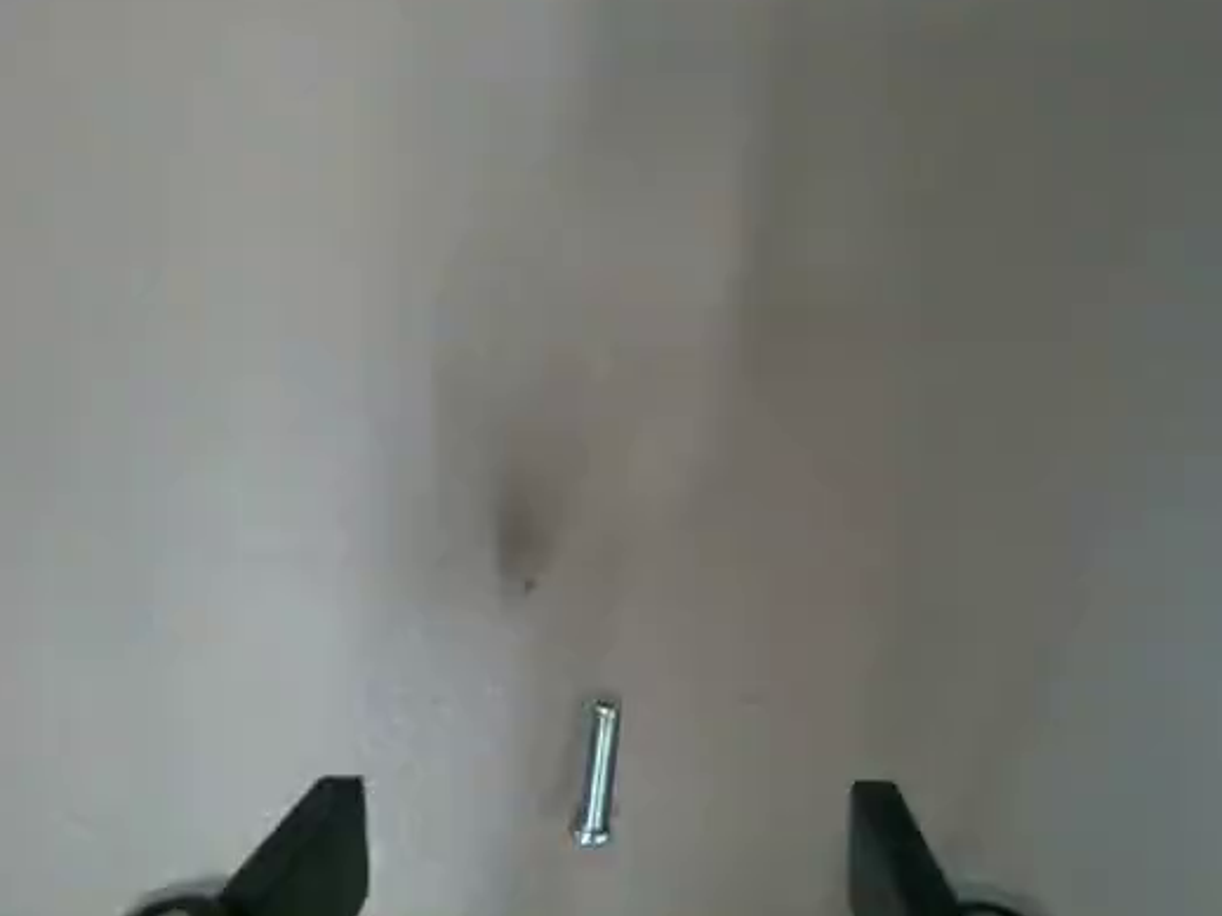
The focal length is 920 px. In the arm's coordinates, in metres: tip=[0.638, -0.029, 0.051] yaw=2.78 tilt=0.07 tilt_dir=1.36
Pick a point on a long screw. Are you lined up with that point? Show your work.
Long screw: at (592, 771)
Where the gripper would land: (626, 680)
Error right in the image: about -0.008 m
Error up in the image: about -0.023 m
Image right, in the arm's axes = (cos(yaw), sin(yaw)) = (cos(2.78), sin(2.78)) = (-0.935, 0.354)
Image up, in the arm's axes = (-sin(yaw), cos(yaw)) = (-0.354, -0.935)
Move = error right * image right + error up * image up = -0.008 * (-0.935, 0.354) + (-0.023) * (-0.354, -0.935) = (0.016, 0.019) m
New position = tip + move = (0.638, -0.029) + (0.016, 0.019) = (0.654, -0.010) m
Length of the move = sqrt(0.016^2 + 0.019^2) = 0.025 m
Lined up (within 0.02 m)? 0.025 >= 0.02, so no
